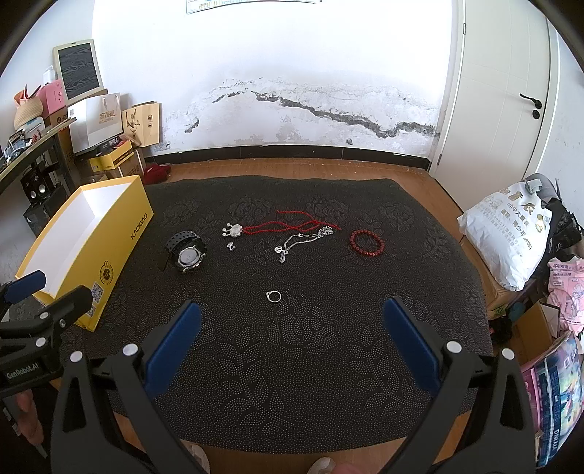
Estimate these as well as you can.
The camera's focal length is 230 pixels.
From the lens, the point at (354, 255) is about 381 mm away.
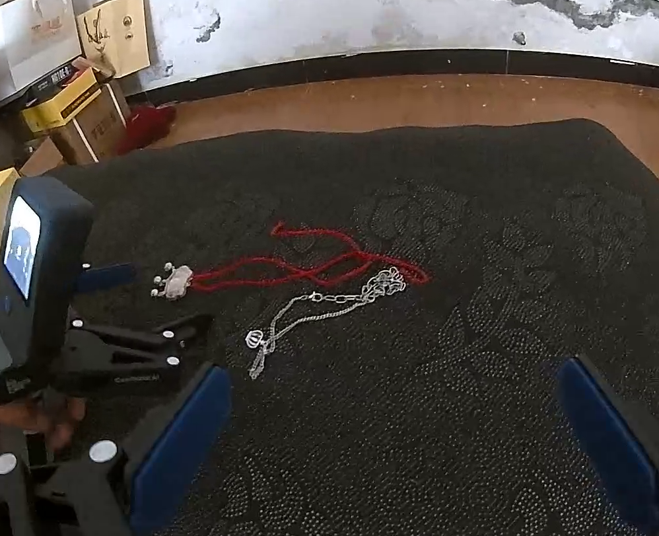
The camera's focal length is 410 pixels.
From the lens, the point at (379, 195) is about 344 mm away.
